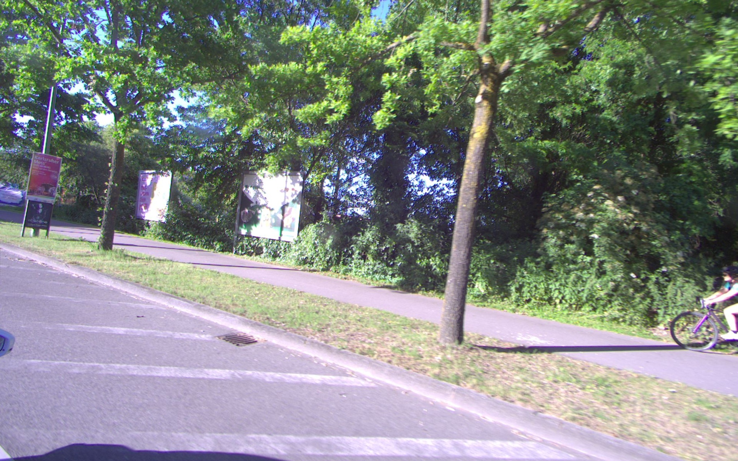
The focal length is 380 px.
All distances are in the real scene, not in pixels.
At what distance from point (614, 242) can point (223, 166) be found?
51.7 ft

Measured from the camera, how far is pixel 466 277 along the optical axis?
5.34 m

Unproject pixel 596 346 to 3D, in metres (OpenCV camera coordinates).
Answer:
(4.00, 1.80, 6.71)

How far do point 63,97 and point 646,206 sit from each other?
20.5 metres

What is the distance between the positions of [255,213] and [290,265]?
15.6ft

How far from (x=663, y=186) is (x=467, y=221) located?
7.57 meters

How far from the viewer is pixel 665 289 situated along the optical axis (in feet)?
29.9

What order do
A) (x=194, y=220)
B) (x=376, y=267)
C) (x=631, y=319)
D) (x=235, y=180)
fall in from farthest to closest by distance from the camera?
1. (x=194, y=220)
2. (x=235, y=180)
3. (x=376, y=267)
4. (x=631, y=319)

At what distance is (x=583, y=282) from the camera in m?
9.23

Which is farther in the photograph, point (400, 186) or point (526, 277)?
point (400, 186)

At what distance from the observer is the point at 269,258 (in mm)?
16660

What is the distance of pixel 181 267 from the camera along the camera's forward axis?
1001cm

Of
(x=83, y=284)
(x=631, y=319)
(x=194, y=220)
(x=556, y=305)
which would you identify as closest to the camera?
(x=83, y=284)

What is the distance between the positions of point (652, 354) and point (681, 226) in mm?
4488

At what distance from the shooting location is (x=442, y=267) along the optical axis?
35.5ft

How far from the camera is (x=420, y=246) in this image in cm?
1152

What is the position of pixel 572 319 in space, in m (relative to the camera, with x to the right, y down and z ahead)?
(4.67, 1.75, 8.77)

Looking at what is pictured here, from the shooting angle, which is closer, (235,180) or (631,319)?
(631,319)

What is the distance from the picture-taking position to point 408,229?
480 inches

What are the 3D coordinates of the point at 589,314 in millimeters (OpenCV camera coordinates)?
(5197, 1691, 9019)

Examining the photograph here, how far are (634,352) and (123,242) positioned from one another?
16.7 metres

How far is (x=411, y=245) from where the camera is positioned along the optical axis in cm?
1047

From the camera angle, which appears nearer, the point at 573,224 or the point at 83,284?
the point at 83,284
